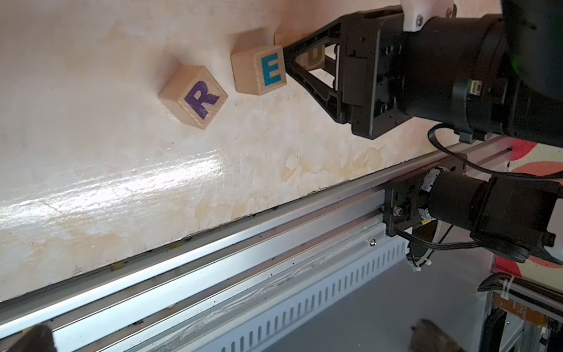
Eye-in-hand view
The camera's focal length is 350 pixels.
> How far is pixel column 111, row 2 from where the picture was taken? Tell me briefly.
Pixel column 111, row 2 is at a depth of 19.3 centimetres.
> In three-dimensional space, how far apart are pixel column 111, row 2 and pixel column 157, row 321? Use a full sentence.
Between pixel column 111, row 2 and pixel column 157, row 321, the distance is 22.3 centimetres.
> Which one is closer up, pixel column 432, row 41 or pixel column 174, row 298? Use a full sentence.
Of pixel column 174, row 298 and pixel column 432, row 41, the one nearer the lens is pixel column 432, row 41.
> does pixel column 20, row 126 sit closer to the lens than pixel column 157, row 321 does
yep
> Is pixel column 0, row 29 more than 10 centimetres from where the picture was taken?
yep
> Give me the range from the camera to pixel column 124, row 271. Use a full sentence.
Looking through the camera, pixel column 124, row 271 is about 24.3 centimetres away.
